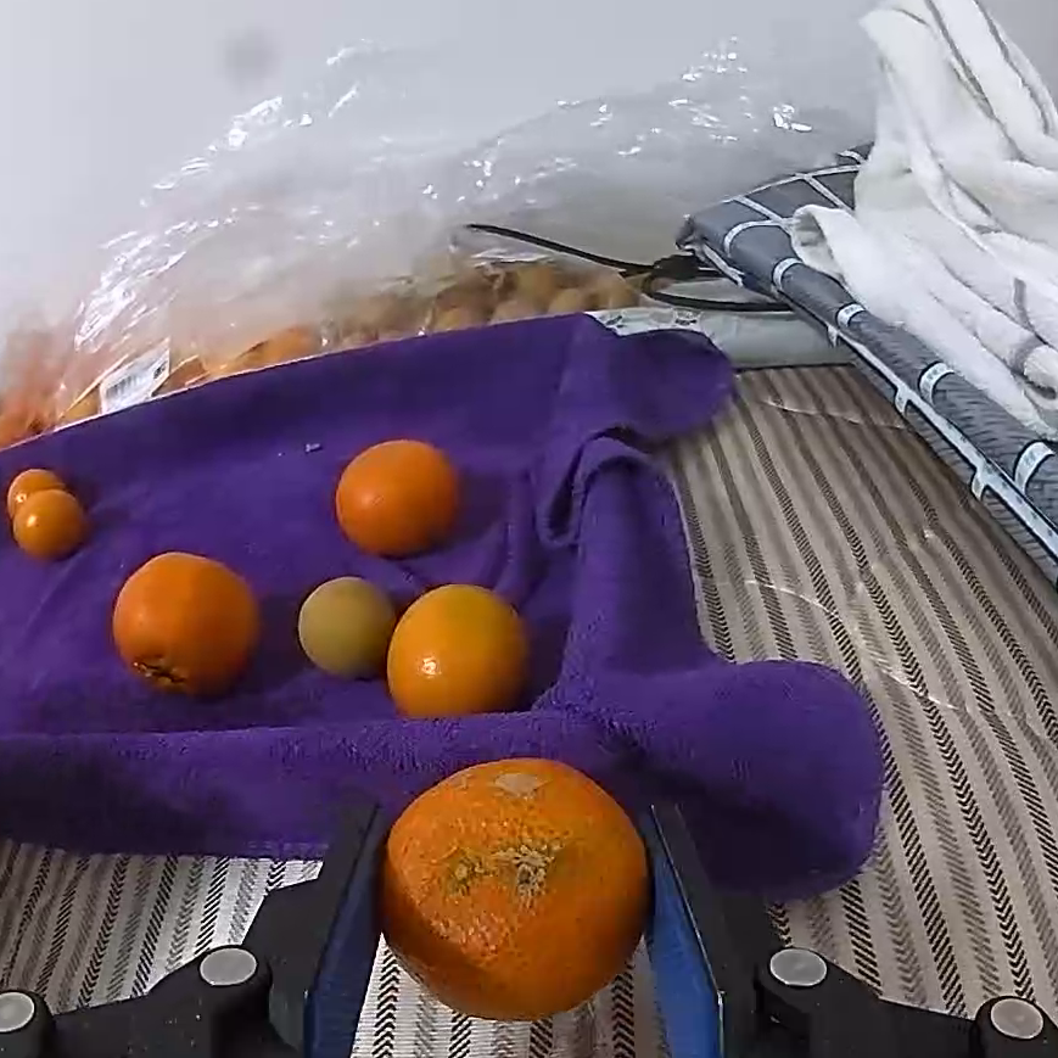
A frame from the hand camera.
<question>Give the 3D distance separating the larger orange @ 514,868 and the white towel @ 1056,269.
A) 11.2 centimetres
B) 22.5 centimetres
C) 90.0 centimetres
D) 45.0 centimetres</question>
<answer>B</answer>
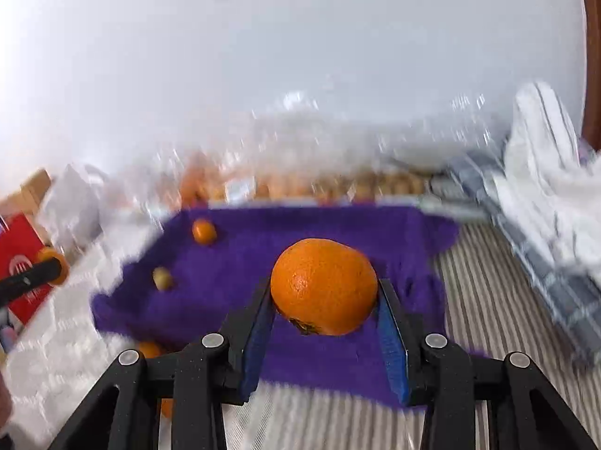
<question>Give the 3D distance separating the white towel @ 571,209 and the larger orange @ 322,285.
A) 100.8 centimetres
B) 25.3 centimetres
C) 50.5 centimetres
D) 12.6 centimetres</question>
<answer>B</answer>
